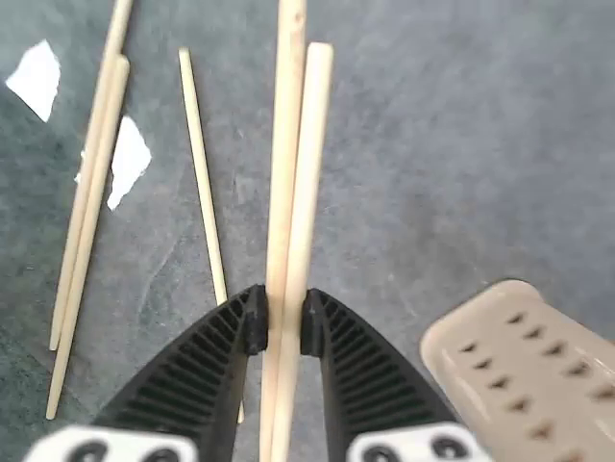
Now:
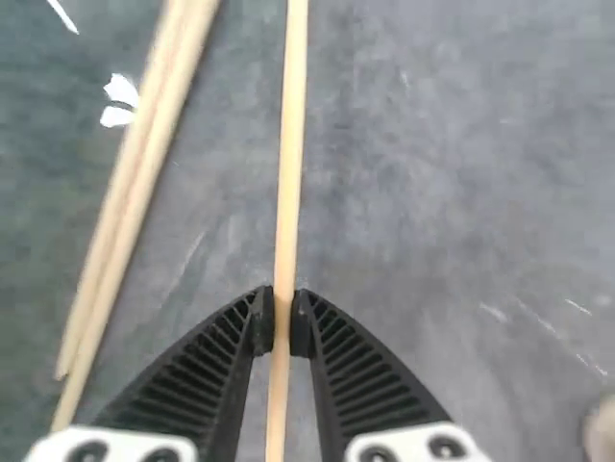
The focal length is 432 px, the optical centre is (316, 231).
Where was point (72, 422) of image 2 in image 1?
[64, 389]
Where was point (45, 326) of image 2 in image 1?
[39, 324]
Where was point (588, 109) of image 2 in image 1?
[364, 143]
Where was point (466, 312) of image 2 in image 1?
[318, 282]
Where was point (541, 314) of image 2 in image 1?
[368, 278]
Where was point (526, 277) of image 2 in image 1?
[351, 254]
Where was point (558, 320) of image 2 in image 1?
[380, 280]
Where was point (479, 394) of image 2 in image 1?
hidden
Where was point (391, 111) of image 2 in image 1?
[240, 159]
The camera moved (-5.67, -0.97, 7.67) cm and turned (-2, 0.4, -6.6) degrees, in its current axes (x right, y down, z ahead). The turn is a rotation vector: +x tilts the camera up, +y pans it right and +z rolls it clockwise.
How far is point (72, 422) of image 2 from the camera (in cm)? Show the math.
In image 1: (64, 389)
Lens distortion: small
Without the rotation = (64, 389) rotated by (2, -0.4, 6.6) degrees = (47, 343)
Disparity in y = 343 - 422 = -79 px
Pixels from centre = 343 - 231 = 112 px
Depth = (focal length × move down - pixels from centre × move ahead) / disparity = (432 × (-0.97) - 112 × 7.67) / (-79) = (-419.04 - 859.04) / (-79) = -1278.08 / (-79) = 16.2 cm
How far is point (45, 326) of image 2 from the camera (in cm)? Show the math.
In image 1: (39, 324)
Lens distortion: small
Without the rotation = (39, 324) rotated by (2, -0.4, 6.6) degrees = (28, 276)
Disparity in y = 276 - 326 = -50 px
Pixels from centre = 276 - 231 = 45 px
Depth = (focal length × move down - pixels from centre × move ahead) / disparity = (432 × (-0.97) - 45 × 7.67) / (-50) = (-419.04 - 345.15) / (-50) = -764.19 / (-50) = 15.3 cm
